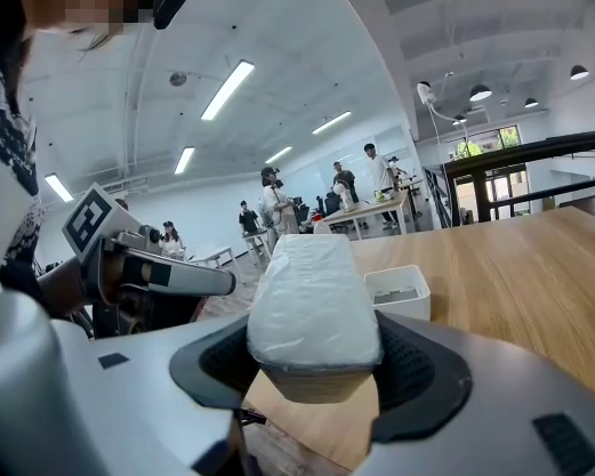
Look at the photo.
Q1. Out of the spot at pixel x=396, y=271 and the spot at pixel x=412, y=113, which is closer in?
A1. spot at pixel x=396, y=271

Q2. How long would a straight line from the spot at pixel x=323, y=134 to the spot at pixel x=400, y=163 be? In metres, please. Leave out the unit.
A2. 2.60

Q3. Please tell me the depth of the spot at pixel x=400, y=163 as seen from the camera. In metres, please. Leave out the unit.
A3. 4.30

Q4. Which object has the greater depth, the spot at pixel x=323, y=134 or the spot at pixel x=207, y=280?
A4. spot at pixel x=323, y=134

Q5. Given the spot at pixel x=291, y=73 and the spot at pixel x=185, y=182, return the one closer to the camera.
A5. spot at pixel x=291, y=73

